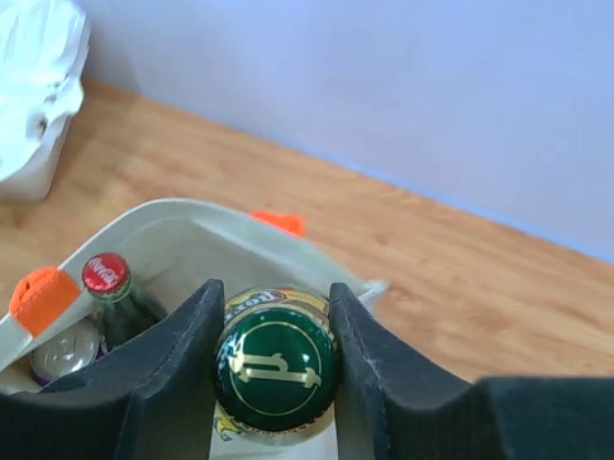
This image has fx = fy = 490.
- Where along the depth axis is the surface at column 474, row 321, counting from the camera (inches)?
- 22.6 inches
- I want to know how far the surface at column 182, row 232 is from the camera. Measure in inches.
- 13.8 inches
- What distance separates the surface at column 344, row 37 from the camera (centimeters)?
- 51.2 centimeters
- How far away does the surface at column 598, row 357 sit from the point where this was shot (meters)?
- 0.566 meters
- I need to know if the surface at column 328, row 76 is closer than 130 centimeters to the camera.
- Yep
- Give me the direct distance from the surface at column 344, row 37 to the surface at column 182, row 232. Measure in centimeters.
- 28.8 centimeters
